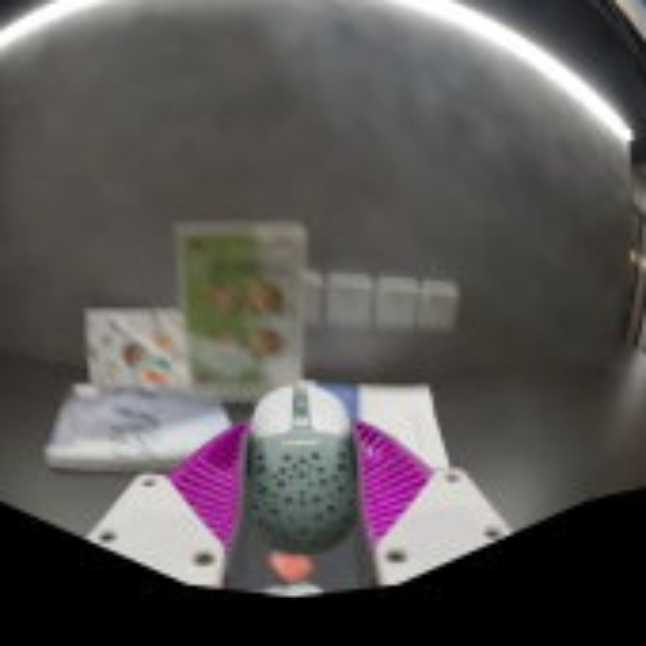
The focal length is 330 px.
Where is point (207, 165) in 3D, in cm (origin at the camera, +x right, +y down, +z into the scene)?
(-21.1, -29.0, 53.8)

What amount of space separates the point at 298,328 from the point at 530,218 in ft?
2.08

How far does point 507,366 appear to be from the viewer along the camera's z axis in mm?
796

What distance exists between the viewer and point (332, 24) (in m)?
0.48

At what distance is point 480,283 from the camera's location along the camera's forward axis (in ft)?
2.32

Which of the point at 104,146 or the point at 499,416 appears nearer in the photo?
the point at 104,146

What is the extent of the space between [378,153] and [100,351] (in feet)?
2.21

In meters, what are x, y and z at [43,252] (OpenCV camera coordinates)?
(-0.600, -0.139, 0.515)

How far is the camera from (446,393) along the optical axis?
2.342ft

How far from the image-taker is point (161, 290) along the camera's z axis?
1.942 feet

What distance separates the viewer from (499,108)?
0.59 meters

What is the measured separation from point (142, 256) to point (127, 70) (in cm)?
41.3

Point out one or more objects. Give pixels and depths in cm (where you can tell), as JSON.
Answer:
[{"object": "mouse", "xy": [294, 465]}, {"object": "books", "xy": [134, 412], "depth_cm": 48.8}]

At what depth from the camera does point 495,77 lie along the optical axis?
56.8cm

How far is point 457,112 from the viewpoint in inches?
22.95

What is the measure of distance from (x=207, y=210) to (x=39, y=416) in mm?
504
